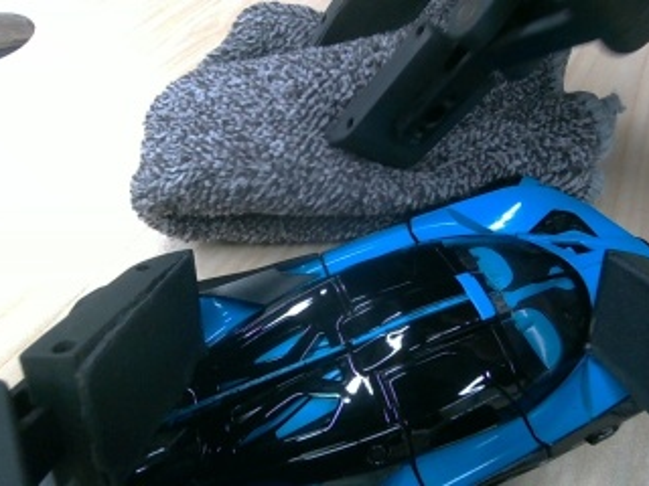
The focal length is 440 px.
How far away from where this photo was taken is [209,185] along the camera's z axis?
0.121 meters

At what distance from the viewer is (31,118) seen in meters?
0.190

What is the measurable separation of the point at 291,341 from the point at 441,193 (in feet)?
0.209

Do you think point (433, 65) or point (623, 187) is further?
point (623, 187)

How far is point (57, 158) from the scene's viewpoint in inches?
6.89

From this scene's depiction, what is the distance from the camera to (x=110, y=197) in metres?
0.162

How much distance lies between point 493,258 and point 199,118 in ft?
0.291

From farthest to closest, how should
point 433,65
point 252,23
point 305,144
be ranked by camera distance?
point 252,23 → point 305,144 → point 433,65

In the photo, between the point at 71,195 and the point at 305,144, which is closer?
the point at 305,144

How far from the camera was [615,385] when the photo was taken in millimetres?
84

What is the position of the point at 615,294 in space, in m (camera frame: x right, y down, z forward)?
(0.054, 0.010, 0.078)

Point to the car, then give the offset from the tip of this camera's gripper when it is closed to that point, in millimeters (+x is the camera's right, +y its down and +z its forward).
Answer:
[471, 304], offset (14, 5, -22)

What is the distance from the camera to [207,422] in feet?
0.261

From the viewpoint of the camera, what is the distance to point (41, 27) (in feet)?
0.759

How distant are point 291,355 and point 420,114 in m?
0.065

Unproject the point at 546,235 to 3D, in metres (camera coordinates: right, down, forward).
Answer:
(0.056, -0.002, 0.107)

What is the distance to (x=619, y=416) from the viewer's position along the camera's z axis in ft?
0.279

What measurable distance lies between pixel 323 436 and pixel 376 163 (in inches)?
2.87
